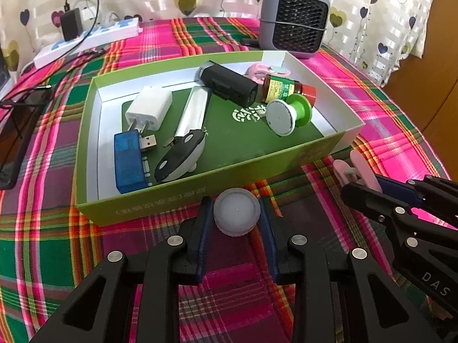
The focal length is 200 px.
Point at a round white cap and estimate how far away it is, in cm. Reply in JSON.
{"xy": [237, 208], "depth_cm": 11.0}
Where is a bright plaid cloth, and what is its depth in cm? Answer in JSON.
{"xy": [253, 316], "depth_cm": 9.1}
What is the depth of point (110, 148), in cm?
15.1
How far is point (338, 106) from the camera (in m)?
0.19
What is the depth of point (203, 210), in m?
0.10
